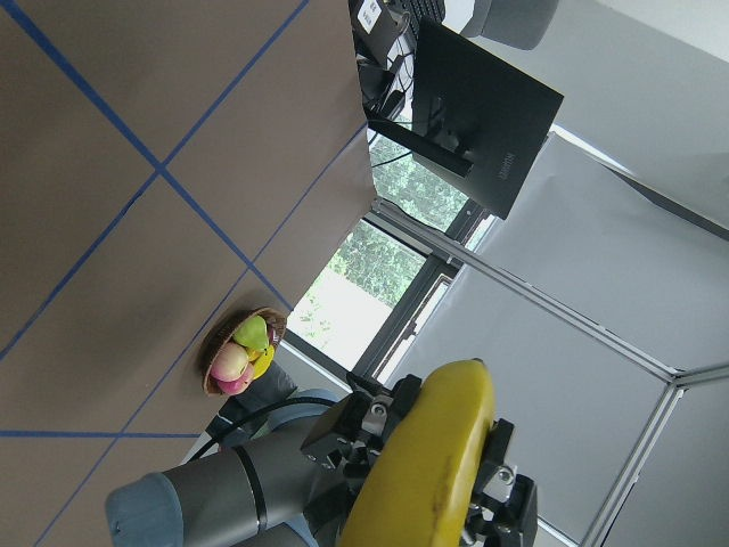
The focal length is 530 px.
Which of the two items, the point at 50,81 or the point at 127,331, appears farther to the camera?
the point at 127,331

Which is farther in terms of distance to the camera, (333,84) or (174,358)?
(174,358)

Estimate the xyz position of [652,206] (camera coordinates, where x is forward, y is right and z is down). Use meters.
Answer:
(2.786, 1.516, -0.364)

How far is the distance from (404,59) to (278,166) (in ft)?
1.827

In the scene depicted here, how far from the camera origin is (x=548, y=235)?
9.220ft

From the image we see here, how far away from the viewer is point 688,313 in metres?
2.637

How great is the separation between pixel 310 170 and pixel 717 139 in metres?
2.076

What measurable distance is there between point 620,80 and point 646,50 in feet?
0.662

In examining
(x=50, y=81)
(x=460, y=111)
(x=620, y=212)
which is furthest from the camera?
(x=620, y=212)

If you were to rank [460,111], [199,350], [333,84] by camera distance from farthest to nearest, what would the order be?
1. [460,111]
2. [199,350]
3. [333,84]

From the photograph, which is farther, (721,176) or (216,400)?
(721,176)

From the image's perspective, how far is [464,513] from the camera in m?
0.207

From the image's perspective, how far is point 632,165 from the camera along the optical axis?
273.5 centimetres

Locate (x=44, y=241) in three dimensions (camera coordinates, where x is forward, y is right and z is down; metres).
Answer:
(0.584, -0.353, -0.038)

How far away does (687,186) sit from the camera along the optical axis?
2.634 metres

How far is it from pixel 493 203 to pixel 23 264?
1.086 m

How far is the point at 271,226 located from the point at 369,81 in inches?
17.69

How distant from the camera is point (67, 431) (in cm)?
82.8

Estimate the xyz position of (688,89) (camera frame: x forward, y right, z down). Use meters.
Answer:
(2.142, 1.318, -0.758)

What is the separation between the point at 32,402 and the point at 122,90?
0.446 meters

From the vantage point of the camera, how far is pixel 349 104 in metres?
1.036

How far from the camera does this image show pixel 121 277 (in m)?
0.733

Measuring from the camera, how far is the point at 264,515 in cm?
43.8
